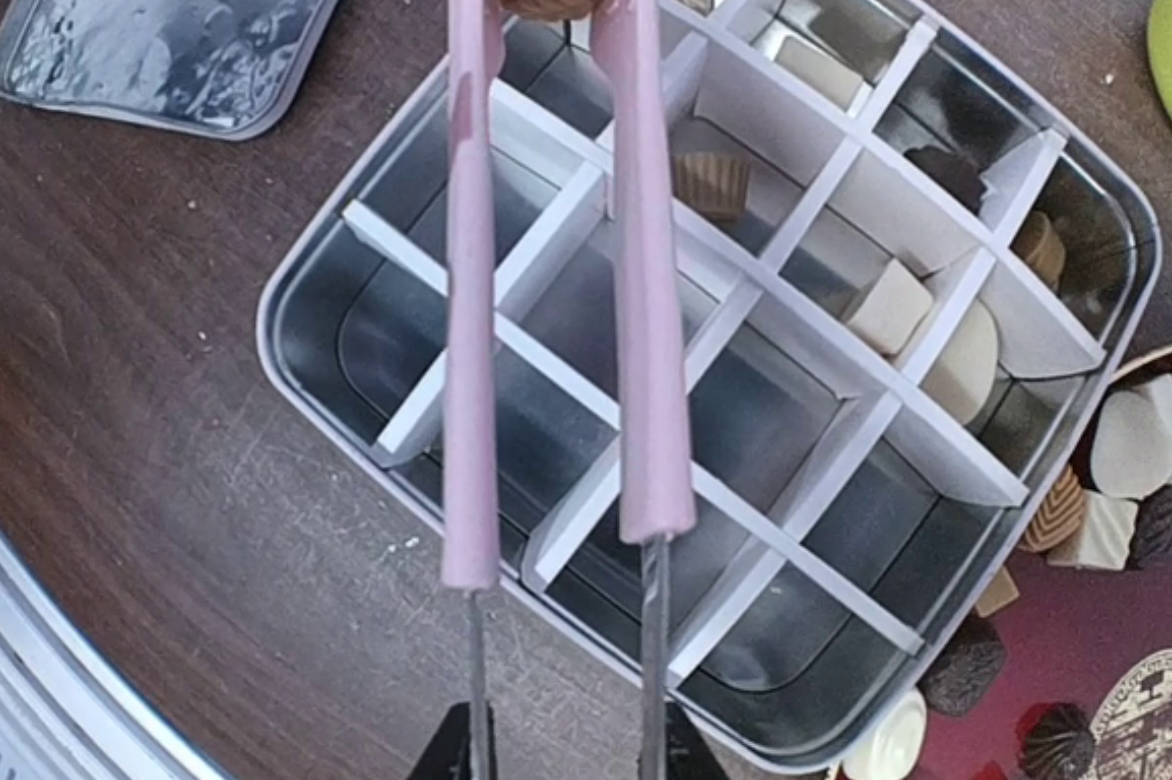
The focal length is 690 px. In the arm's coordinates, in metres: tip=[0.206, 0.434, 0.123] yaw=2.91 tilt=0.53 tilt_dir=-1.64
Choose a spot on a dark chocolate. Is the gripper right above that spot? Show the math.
Dark chocolate: pixel (1059, 752)
Spot straight below the gripper: (592, 624)
Offset right in the image ≈ 0.155 m
Offset up in the image ≈ -0.070 m
Image right, in the arm's axes = (cos(yaw), sin(yaw)) = (cos(2.91), sin(2.91)) = (-0.973, 0.230)
Image up, in the arm's axes = (-sin(yaw), cos(yaw)) = (-0.230, -0.973)
Move = offset right * image right + offset up * image up = 0.155 * (-0.973, 0.230) + (-0.070) * (-0.230, -0.973) = (-0.135, 0.104) m
Goal = tip + move = (0.206, 0.434) + (-0.135, 0.104) = (0.071, 0.538) m
Distance to move = sqrt((-0.135)^2 + 0.104^2) = 0.170 m
Lined up (within 0.02 m)? 0.170 >= 0.02, so no
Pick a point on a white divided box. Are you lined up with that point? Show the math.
White divided box: pixel (845, 224)
Spot straight below the gripper: (592, 624)
Offset right in the image ≈ 0.078 m
Offset up in the image ≈ 0.107 m
Image right, in the arm's axes = (cos(yaw), sin(yaw)) = (cos(2.91), sin(2.91)) = (-0.973, 0.230)
Image up, in the arm's axes = (-sin(yaw), cos(yaw)) = (-0.230, -0.973)
Move = offset right * image right + offset up * image up = 0.078 * (-0.973, 0.230) + 0.107 * (-0.230, -0.973) = (-0.101, -0.086) m
Goal = tip + move = (0.206, 0.434) + (-0.101, -0.086) = (0.105, 0.348) m
Distance to move = sqrt((-0.101)^2 + (-0.086)^2) = 0.133 m
Lined up (within 0.02 m)? 0.133 >= 0.02, so no
